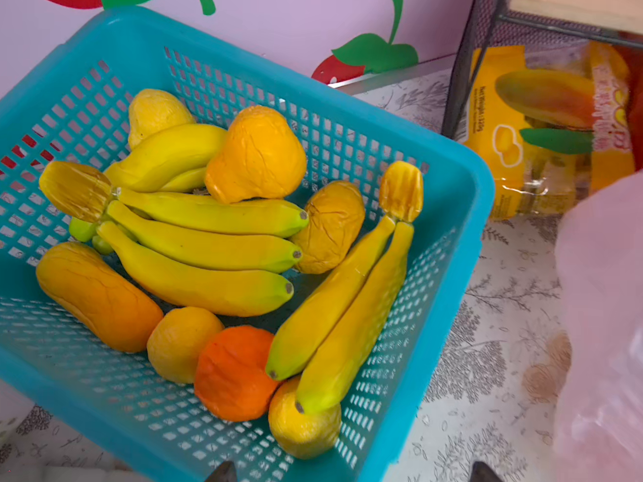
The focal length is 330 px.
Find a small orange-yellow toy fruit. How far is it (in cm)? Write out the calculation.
Location: (258, 167)
Opposite edges: (238, 201), (285, 120)
Span in pixels = √((285 − 238)² + (201 − 120)²) = 94 px
True span ≈ 7.3 cm
Depth = focal length × true span ÷ span in pixels = 330 × 7.3 ÷ 94 = 25.6 cm
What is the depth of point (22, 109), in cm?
25.2
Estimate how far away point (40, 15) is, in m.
0.263
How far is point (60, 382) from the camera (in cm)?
18.9
